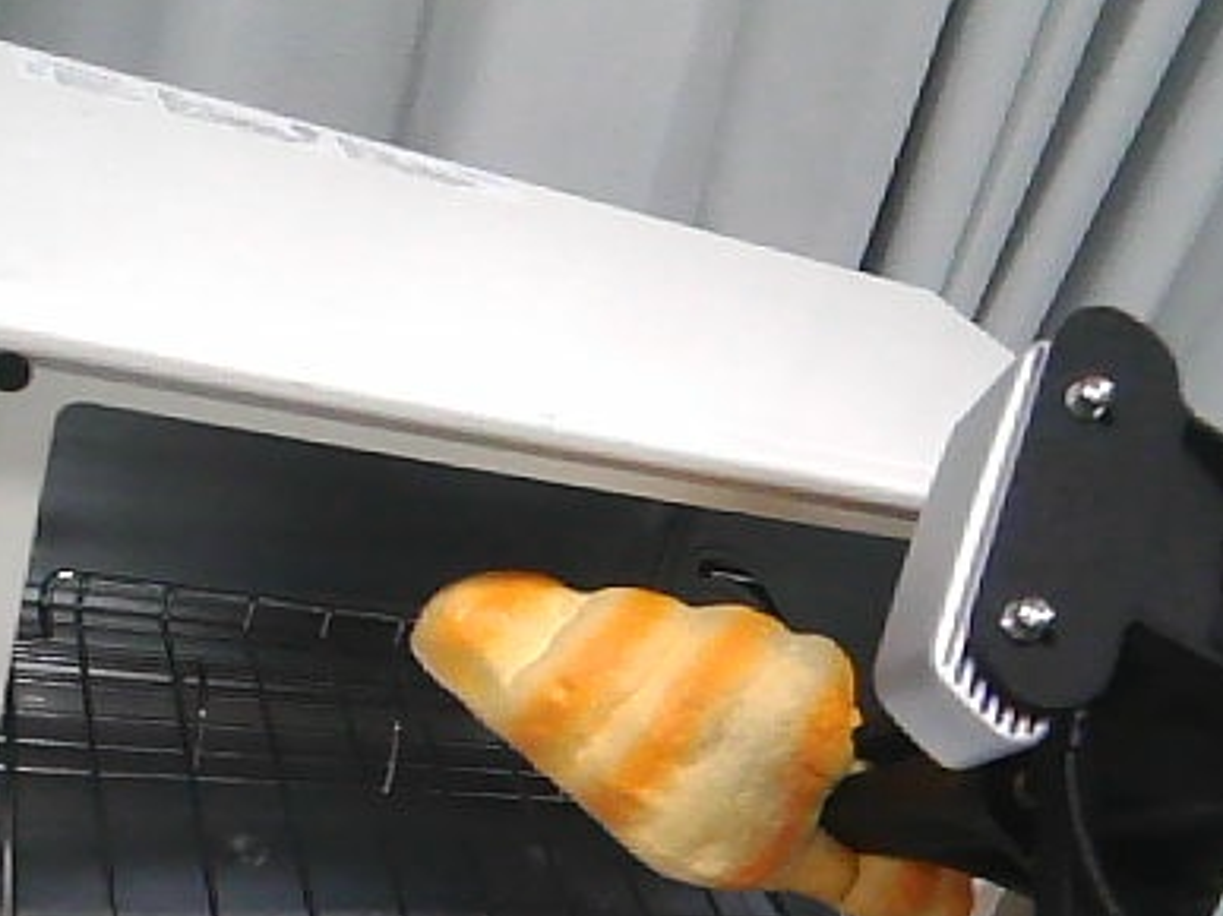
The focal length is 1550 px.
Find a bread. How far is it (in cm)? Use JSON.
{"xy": [690, 724], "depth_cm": 35.0}
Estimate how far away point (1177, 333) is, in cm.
84.3
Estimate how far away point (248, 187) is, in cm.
40.1
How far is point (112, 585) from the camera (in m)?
0.48
